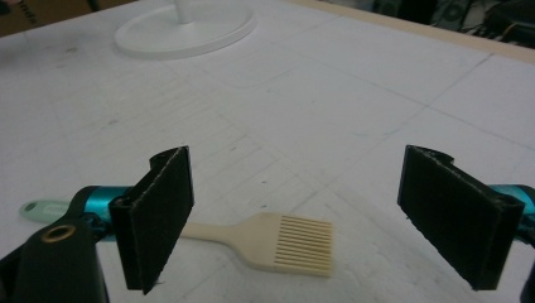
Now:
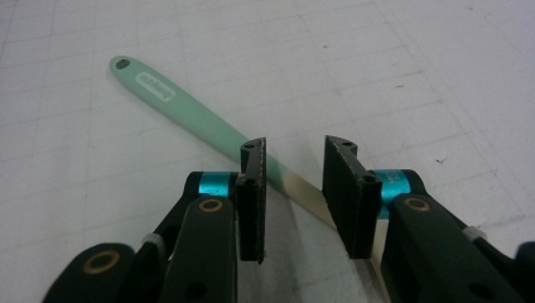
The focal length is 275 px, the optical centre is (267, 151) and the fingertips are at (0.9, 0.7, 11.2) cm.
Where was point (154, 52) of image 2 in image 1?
[57, 189]
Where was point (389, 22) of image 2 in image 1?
[221, 114]
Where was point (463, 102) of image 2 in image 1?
[273, 143]
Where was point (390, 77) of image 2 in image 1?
[226, 146]
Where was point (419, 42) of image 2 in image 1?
[241, 119]
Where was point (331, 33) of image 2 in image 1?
[185, 133]
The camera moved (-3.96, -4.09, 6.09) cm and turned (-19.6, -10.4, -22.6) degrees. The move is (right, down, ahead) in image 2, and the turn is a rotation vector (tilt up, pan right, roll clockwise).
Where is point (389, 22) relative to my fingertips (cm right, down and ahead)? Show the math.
Match in image 1: (221, 114)
Lens distortion: small
Corrected for the turn = (221, 114) rotated by (19.6, 10.4, 22.6) degrees = (308, 5)
Parallax in x = 308 - 389 = -81 px
Pixels from centre = 308 - 267 = 41 px
Depth = (focal length * move right - pixels from centre * move ahead) / parallax = (275 * (-3.96) - 41 * 6.09) / (-81) = (-1089 - 249.69) / (-81) = -1338.69 / (-81) = 16.5 cm
Right of the camera = (x - centre x) * depth / focal length = (389 - 267) * 16.5 / 275 = 7.3 cm
Down from the camera = (y - centre y) * depth / focal length = (22 - 151) * 16.5 / 275 = -7.7 cm
From the fingertips = (right, down, depth) - fingertips = (7.3, -7.7, 16.5) - (0.9, 0.7, 11.2) = (6.4, -8.4, 5.3) cm
Would the fingertips close on that exact spot? no
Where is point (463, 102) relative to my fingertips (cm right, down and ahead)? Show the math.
Match in image 1: (273, 143)
Lens distortion: small
Corrected for the turn = (273, 143) rotated by (19.6, 10.4, 22.6) degrees = (348, 59)
Parallax in x = 348 - 463 = -115 px
Pixels from centre = 348 - 267 = 81 px
Depth = (focal length * move right - pixels from centre * move ahead) / parallax = (275 * (-3.96) - 81 * 6.09) / (-115) = (-1089 - 493.29) / (-115) = -1582.29 / (-115) = 13.8 cm
Right of the camera = (x - centre x) * depth / focal length = (463 - 267) * 13.8 / 275 = 9.8 cm
Down from the camera = (y - centre y) * depth / focal length = (102 - 151) * 13.8 / 275 = -2.5 cm
From the fingertips = (right, down, depth) - fingertips = (9.8, -2.5, 13.8) - (0.9, 0.7, 11.2) = (8.9, -3.2, 2.6) cm
Would the fingertips close on that exact spot? no
